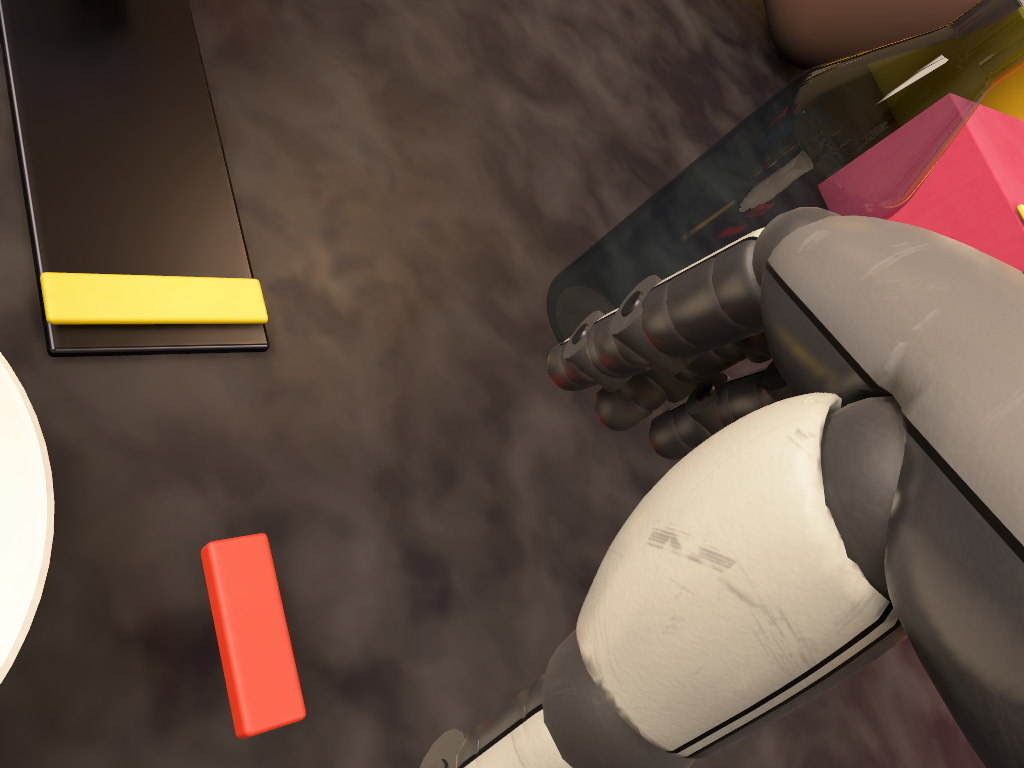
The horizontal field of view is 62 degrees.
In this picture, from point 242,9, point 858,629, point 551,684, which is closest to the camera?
point 858,629

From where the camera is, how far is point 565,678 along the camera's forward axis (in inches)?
3.68

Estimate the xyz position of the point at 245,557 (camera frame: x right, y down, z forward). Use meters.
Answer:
(-0.085, 0.055, 0.271)

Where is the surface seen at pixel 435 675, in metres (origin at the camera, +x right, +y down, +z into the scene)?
(-0.029, 0.112, 0.327)

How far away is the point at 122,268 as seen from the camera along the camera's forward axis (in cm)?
31.8

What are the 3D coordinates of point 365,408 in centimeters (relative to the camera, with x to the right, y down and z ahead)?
(-6.2, 1.0, 36.0)

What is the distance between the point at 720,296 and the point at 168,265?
264 mm

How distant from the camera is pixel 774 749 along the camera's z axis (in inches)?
16.29

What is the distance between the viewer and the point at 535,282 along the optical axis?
0.455m

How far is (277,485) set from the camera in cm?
32.2

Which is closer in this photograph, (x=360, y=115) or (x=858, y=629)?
(x=858, y=629)

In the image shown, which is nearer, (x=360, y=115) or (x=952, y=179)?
(x=360, y=115)

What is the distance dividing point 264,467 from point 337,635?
0.068m

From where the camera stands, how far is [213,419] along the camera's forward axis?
31.9 cm

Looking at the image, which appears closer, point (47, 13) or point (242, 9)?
point (47, 13)

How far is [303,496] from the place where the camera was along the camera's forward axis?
32.7 cm

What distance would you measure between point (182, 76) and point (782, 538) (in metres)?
0.373

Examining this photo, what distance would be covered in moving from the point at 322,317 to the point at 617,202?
23.7 cm

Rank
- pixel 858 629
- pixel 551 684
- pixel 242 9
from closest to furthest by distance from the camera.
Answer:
pixel 858 629, pixel 551 684, pixel 242 9

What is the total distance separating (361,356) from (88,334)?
10.9 cm

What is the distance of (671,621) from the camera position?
8.0 cm

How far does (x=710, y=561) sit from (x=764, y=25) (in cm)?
82.3

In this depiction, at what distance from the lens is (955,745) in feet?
1.636
